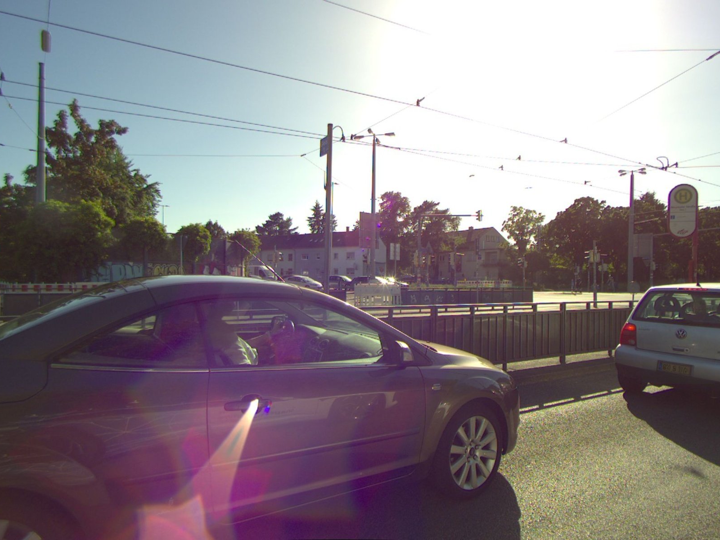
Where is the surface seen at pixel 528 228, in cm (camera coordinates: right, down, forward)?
(2822, -671, 7597)

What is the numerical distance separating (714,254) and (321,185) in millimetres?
95668

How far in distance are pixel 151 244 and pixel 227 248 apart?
26.8ft

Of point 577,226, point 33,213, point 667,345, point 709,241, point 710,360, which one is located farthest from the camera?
point 709,241

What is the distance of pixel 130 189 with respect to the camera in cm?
4252

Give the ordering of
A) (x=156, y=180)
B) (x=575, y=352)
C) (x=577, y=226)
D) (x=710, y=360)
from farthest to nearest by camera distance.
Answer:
(x=577, y=226) > (x=156, y=180) > (x=575, y=352) > (x=710, y=360)

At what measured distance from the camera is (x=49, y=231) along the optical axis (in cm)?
1862

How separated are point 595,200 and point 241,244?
71959 millimetres

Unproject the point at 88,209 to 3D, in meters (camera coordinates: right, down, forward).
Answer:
(-12.41, -2.64, 19.76)

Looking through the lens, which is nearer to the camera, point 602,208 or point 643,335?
point 643,335

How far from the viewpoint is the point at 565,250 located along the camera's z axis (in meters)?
79.3

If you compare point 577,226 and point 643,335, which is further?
point 577,226

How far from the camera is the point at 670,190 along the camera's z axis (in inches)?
415

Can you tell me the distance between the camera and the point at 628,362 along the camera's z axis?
5687 mm

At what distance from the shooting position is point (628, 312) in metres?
5.90

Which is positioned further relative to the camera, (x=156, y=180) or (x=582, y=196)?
(x=582, y=196)

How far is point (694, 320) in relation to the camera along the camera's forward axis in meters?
5.21

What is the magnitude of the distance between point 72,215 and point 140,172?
27965mm

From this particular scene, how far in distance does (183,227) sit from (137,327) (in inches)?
879

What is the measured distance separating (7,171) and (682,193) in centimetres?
2846

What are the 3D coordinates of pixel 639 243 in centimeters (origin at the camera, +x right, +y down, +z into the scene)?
(3065, -281, 4990)

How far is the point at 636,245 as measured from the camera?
50257 millimetres

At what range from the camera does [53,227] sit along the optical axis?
18803 millimetres
